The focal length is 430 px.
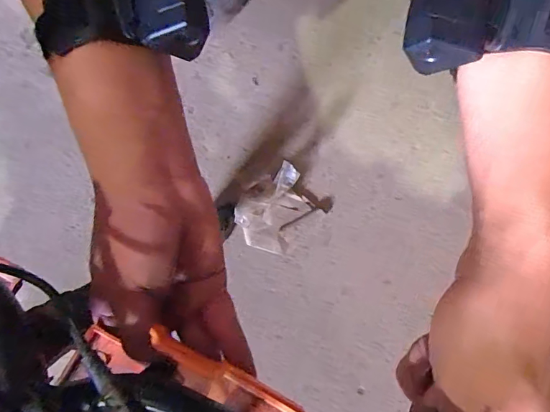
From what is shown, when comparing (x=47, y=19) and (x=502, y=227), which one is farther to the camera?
(x=47, y=19)

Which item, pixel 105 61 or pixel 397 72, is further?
pixel 397 72

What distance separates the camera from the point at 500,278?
0.664ft

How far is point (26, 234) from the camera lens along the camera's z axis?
43.3cm

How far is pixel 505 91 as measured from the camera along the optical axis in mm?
222

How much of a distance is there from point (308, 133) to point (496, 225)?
0.827 feet

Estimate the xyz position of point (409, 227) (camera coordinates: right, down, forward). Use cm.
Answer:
(13.0, 2.1, 41.9)

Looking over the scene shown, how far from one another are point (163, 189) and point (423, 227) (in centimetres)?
27.2

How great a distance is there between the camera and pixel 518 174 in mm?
212

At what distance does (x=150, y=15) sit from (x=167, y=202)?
10.2cm

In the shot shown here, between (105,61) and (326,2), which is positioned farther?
(326,2)

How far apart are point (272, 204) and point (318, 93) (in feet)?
0.431

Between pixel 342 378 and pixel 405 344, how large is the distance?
0.065 m

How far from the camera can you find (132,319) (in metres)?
0.223

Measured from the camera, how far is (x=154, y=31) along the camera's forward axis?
0.743ft

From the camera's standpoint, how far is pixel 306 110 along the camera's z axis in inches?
17.50

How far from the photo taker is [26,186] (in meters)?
0.431

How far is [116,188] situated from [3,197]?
26.0cm

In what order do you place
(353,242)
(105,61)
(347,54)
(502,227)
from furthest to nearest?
(347,54) > (353,242) > (105,61) > (502,227)

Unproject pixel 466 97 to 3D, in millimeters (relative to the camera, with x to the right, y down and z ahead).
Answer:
(107, -60, 242)

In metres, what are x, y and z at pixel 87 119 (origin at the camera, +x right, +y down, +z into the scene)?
(-0.105, -0.048, 0.242)

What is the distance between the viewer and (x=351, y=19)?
1.525 feet

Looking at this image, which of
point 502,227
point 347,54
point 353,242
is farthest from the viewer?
point 347,54
